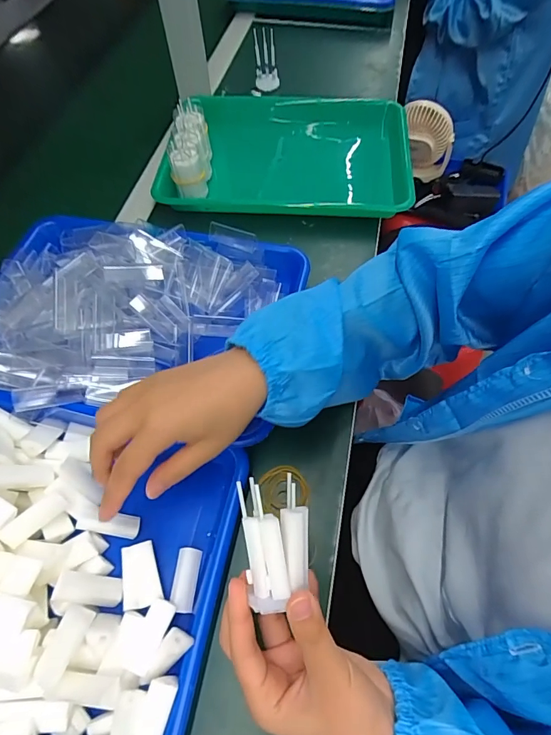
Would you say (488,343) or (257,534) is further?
(488,343)

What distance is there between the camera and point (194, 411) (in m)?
0.287

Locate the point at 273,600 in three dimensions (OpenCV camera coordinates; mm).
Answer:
(-1, 134, 227)

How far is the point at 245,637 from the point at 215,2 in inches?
39.17

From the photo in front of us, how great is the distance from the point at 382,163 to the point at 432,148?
0.430 m

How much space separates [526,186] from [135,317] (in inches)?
57.14

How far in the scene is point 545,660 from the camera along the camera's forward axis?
210 millimetres

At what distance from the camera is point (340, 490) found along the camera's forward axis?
0.365 metres

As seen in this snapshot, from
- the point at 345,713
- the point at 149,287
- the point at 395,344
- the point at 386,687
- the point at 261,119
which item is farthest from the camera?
the point at 261,119

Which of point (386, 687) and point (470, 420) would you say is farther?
point (470, 420)

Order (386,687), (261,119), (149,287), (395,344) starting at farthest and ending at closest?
(261,119) → (149,287) → (395,344) → (386,687)

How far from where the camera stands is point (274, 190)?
2.457 ft

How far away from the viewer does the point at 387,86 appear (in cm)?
73.4

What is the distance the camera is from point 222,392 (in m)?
0.291

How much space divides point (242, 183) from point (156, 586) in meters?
0.649

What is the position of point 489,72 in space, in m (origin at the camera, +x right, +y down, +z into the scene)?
(0.528, -0.719, 1.041)

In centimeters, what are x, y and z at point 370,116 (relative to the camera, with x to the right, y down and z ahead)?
(14.7, -38.0, 65.2)

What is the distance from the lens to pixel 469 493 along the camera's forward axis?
33.7cm

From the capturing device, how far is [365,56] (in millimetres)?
795

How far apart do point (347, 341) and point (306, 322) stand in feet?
0.160

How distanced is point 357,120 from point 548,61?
2.689 ft

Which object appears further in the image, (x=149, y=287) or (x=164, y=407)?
(x=149, y=287)

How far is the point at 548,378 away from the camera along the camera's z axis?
0.247m
